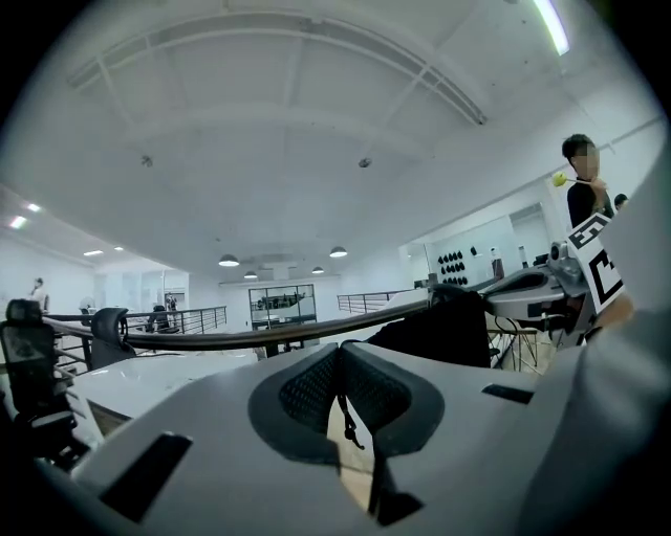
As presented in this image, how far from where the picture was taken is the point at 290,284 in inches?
238.95

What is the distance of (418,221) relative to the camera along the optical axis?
3.236 meters

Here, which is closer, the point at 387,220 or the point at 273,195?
the point at 273,195

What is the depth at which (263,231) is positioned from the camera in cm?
424.5

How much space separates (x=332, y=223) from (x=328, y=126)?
2761mm

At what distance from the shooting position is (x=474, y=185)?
2.014 metres

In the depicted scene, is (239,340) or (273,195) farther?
(273,195)

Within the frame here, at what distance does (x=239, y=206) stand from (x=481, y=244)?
6.114 metres

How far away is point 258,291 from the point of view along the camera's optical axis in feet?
18.691

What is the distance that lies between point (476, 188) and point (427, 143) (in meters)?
1.198

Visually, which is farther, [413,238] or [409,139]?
[413,238]

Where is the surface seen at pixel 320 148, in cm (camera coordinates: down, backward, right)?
(-197.3, -225.8, -26.2)

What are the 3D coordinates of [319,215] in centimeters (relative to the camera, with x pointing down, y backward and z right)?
(-136.9, -405.2, -44.5)

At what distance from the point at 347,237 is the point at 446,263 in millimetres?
3296

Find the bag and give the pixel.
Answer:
(435, 330)

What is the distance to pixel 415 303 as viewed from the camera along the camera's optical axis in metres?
1.038

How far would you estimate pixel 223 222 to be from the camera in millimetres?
3412

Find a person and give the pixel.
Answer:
(584, 187)

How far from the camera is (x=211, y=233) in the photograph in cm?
364.2
